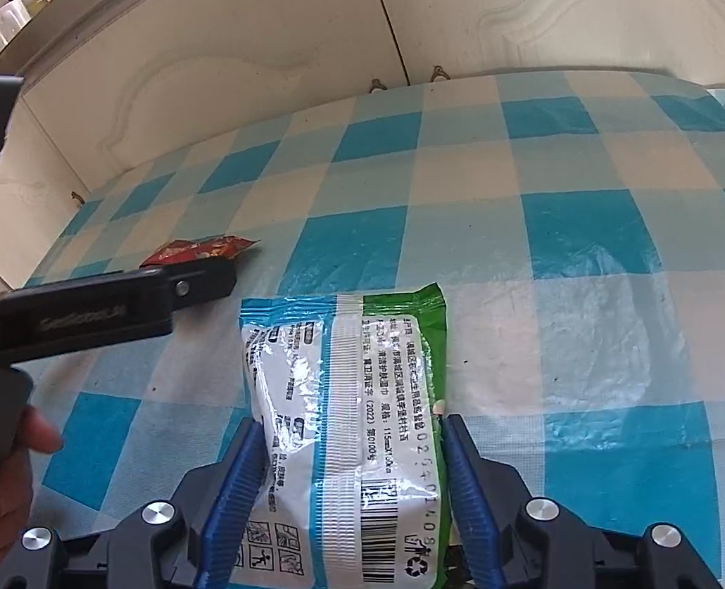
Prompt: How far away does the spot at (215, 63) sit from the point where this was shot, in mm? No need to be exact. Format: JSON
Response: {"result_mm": 332}

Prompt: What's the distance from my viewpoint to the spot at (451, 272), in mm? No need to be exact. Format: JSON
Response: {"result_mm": 175}

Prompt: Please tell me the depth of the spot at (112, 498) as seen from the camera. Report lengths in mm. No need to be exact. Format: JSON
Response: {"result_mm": 145}

